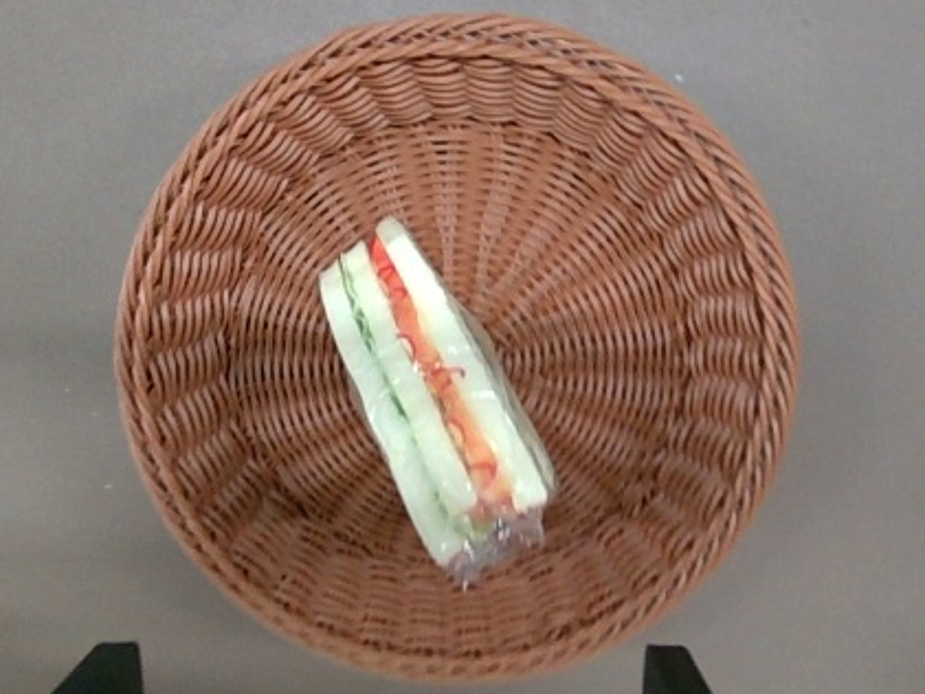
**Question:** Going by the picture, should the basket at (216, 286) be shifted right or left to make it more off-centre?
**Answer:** left

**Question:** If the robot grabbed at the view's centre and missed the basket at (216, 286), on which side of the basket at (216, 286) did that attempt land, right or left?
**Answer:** right

